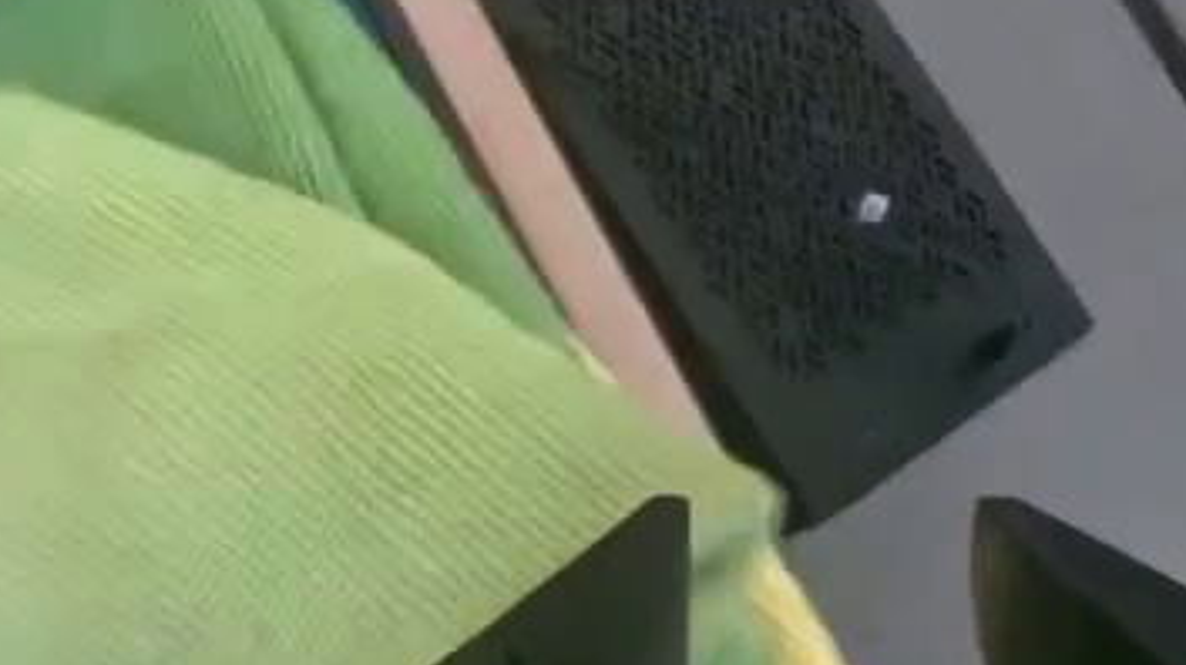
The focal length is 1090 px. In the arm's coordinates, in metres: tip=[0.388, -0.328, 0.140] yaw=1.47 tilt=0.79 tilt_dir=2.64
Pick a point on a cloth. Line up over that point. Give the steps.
Cloth: at (132, 445)
Spot straight below the gripper: (734, 573)
Error right in the image ≈ -0.071 m
Error up in the image ≈ 0.016 m
Image right, in the arm's axes = (cos(yaw), sin(yaw)) = (cos(1.47), sin(1.47)) = (0.101, 0.995)
Image up, in the arm's axes = (-sin(yaw), cos(yaw)) = (-0.995, 0.101)
Move = error right × image right + error up × image up = -0.071 × (0.101, 0.995) + 0.016 × (-0.995, 0.101) = (-0.023, -0.069) m
Goal = tip + move = (0.388, -0.328) + (-0.023, -0.069) = (0.365, -0.397) m
Length of the move = √((-0.023)² + (-0.069)²) = 0.073 m
Already lined up (within 0.02 m)? 0.073 ≥ 0.02, so no
